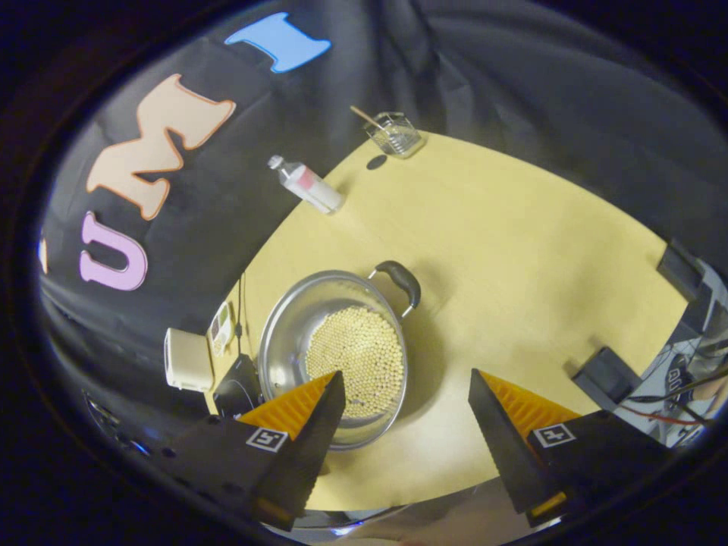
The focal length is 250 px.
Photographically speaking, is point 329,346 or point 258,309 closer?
point 329,346

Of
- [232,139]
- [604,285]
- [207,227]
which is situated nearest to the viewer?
[604,285]

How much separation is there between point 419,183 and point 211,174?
50.8cm

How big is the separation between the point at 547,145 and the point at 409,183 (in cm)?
56.1

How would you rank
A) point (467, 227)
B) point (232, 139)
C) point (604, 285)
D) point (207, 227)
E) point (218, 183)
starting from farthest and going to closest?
point (207, 227) > point (218, 183) > point (232, 139) > point (467, 227) > point (604, 285)

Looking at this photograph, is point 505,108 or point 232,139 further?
point 505,108

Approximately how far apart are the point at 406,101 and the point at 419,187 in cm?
43.8

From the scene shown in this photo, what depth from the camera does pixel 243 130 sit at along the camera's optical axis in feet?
1.46

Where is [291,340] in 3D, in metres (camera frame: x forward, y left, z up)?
(0.376, 0.122, -0.122)

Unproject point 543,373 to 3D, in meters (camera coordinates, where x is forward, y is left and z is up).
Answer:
(0.180, -0.179, -0.119)

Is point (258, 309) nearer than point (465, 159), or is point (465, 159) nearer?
point (465, 159)

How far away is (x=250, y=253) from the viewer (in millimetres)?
699

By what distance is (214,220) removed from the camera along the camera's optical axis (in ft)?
1.86

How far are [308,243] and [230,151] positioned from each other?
1.142 feet

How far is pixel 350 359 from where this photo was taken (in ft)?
1.11

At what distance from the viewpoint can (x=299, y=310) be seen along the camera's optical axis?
372 mm

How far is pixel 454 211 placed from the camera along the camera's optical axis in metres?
0.34

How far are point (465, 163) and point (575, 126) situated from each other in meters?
0.46

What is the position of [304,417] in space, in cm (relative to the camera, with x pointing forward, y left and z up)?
(9.2, 3.1, -7.4)

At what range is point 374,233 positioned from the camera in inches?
16.65

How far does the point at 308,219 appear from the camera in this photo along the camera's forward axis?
23.66 inches

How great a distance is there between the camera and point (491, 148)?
0.70m

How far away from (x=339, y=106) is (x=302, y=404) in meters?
0.70
